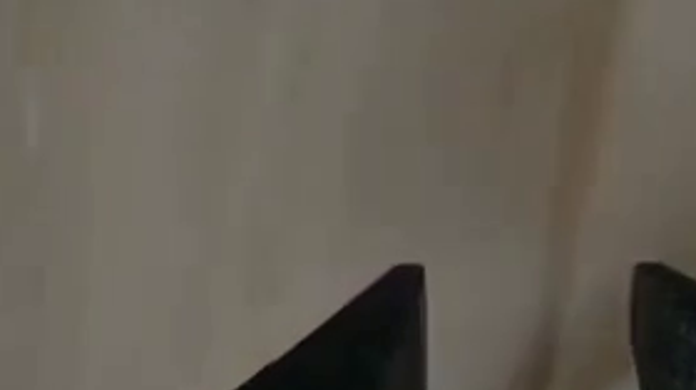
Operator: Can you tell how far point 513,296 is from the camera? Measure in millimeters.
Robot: I'd say 157 mm.
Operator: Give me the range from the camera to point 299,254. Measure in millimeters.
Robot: Around 159 mm.
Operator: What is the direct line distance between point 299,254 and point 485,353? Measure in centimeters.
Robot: Looks like 4.2 cm.
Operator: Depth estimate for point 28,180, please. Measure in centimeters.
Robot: I'd estimate 16.0 cm.
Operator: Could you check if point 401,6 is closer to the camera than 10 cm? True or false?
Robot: False
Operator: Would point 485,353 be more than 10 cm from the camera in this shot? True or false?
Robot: True
